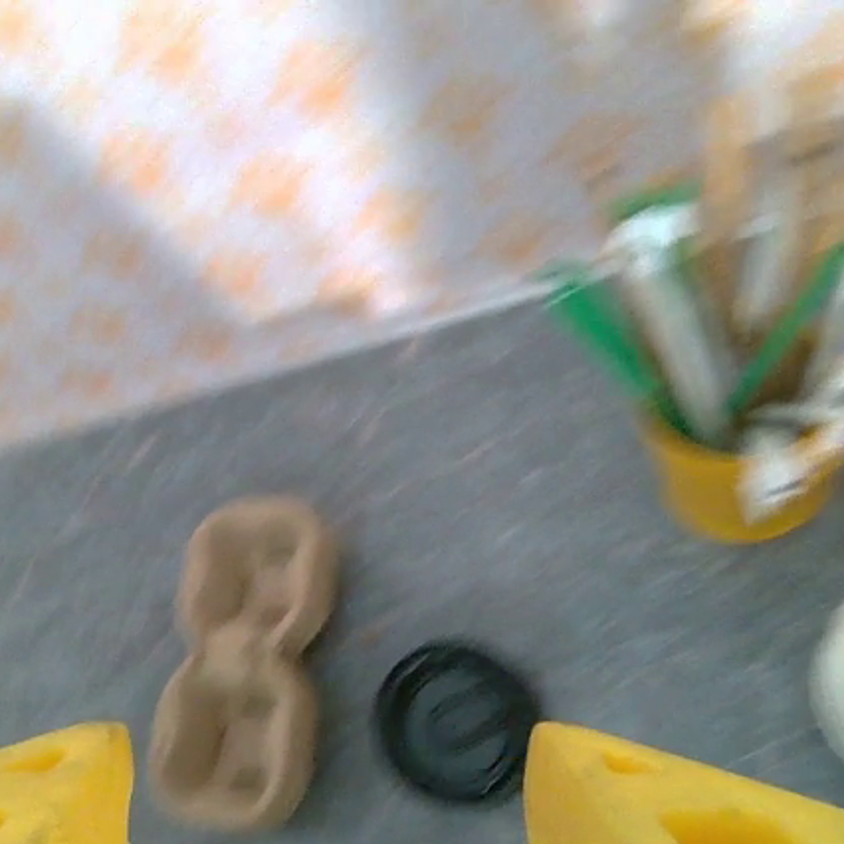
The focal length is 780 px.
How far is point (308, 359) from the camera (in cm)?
68.9
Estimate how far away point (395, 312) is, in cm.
65.5
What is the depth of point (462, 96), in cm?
48.5
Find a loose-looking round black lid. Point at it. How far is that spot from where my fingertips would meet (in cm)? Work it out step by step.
Where the fingertips would meet: pixel (332, 760), depth ≈ 9.3 cm
Loose-looking round black lid: pixel (454, 714), depth ≈ 44.9 cm
Ahead = object depth - fingertip depth = 44.9 - 9.3 = 35.6 cm
Right of the fingertips ≈ 7.3 cm
Down from the fingertips ≈ 10.7 cm
Distance = √(ahead² + right² + down²) = √(35.6² + 7.3² + 10.7²) = 37.9 cm
